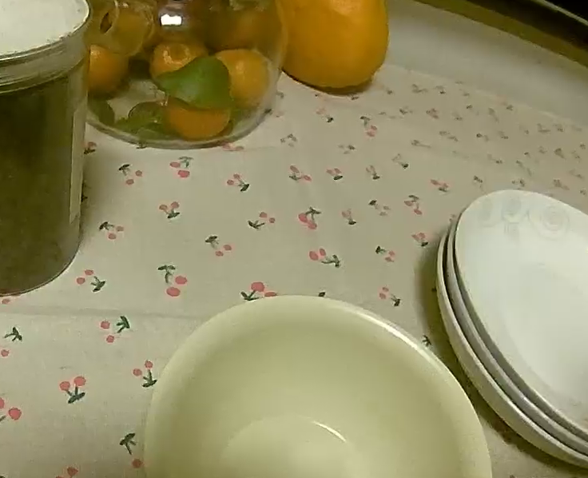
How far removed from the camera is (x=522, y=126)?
549 mm

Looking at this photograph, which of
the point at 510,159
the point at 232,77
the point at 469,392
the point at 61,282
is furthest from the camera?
the point at 510,159

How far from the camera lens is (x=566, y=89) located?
0.609m

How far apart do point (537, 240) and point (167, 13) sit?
0.256 m

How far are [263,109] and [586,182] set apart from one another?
1.081 feet

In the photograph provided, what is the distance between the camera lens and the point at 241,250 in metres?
0.297

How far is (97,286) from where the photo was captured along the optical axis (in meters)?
0.256

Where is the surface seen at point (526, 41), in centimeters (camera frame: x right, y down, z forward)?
(24.3, -21.1, 56.1)

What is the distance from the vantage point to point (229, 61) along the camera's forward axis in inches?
13.92

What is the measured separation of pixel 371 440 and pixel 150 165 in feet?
0.625

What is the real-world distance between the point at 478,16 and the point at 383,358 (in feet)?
1.444

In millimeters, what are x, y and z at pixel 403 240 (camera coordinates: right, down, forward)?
(65, -1, 351)

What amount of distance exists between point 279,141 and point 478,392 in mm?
191

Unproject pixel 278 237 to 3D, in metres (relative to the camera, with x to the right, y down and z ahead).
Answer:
(-0.008, -0.001, 0.312)

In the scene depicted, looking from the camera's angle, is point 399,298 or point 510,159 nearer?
point 399,298

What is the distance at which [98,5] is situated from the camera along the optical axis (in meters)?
0.289

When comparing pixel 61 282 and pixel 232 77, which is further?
pixel 232 77

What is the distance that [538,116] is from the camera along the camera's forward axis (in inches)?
23.07

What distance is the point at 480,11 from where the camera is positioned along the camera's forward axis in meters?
0.530

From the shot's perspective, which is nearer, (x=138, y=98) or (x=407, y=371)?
(x=407, y=371)

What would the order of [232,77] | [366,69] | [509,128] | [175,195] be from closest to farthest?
[175,195], [232,77], [366,69], [509,128]

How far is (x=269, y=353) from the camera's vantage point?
20.9 centimetres

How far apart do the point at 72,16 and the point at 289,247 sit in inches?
6.43
